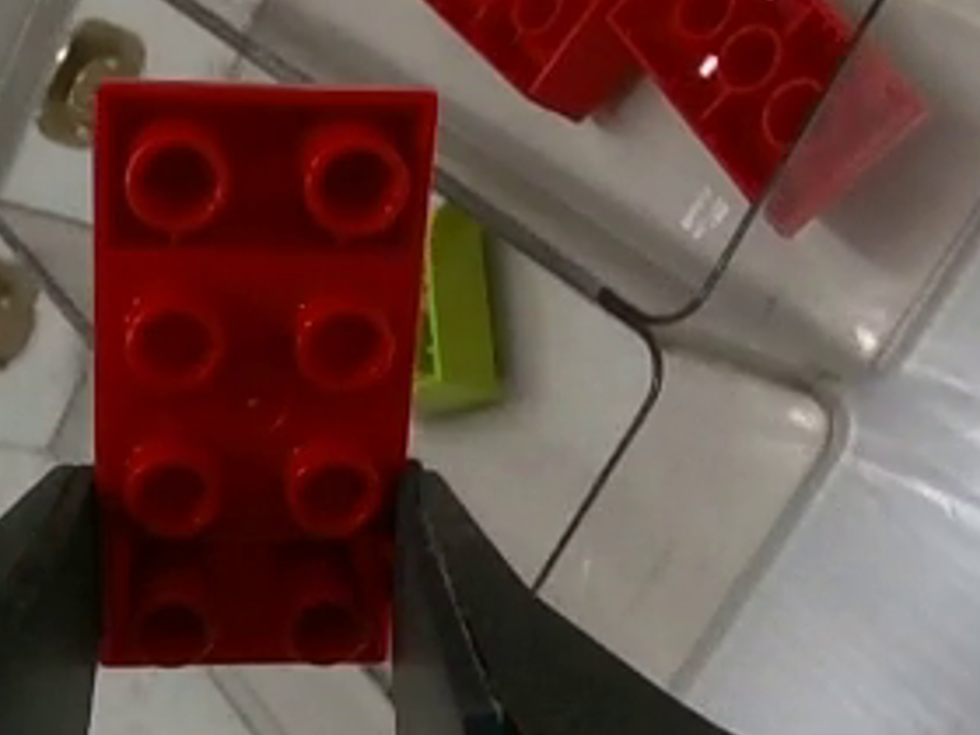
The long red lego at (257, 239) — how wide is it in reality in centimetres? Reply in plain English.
Just about 3.1 cm.
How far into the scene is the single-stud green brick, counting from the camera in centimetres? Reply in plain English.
About 29.9 cm from the camera.
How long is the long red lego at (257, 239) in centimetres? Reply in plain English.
That's around 5.9 cm.
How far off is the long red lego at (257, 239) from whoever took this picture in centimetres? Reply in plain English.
That's 13.0 cm.
